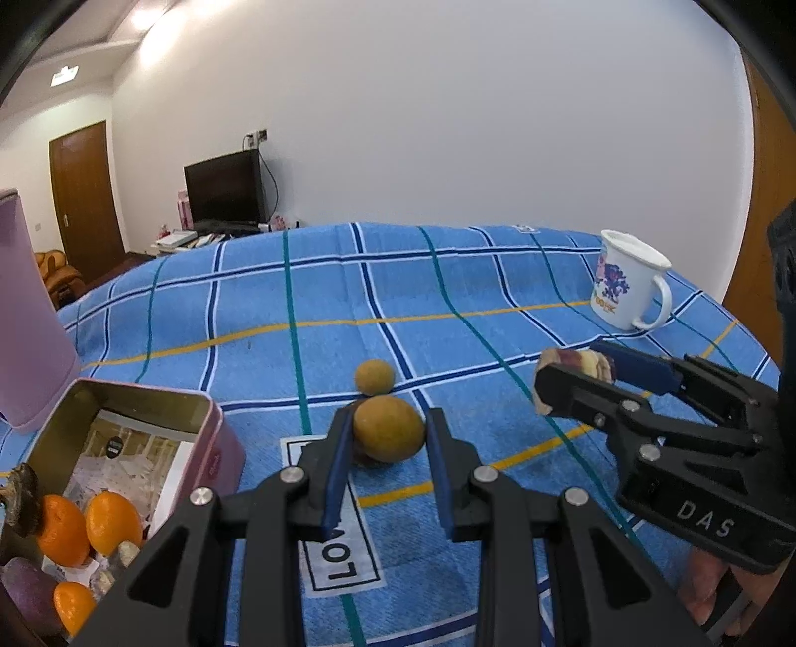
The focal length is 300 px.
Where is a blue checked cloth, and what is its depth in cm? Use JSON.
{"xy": [360, 293], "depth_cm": 29.3}
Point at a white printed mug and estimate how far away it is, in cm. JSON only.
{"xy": [631, 268], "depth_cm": 24.4}
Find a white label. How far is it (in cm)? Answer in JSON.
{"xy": [344, 565], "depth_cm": 11.3}
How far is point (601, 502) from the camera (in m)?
0.129
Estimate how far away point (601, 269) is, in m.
0.287
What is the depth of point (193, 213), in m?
1.665
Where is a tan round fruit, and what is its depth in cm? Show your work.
Location: (391, 432)
Endpoints: (370, 398), (407, 458)
Apparent size = sqrt((407 - 370)^2 + (458 - 398)^2) = 70 px
Actual size ≈ 2.7 cm
Depth = focal length * actual size / apparent size = 300 * 2.7 / 70 = 11.6 cm
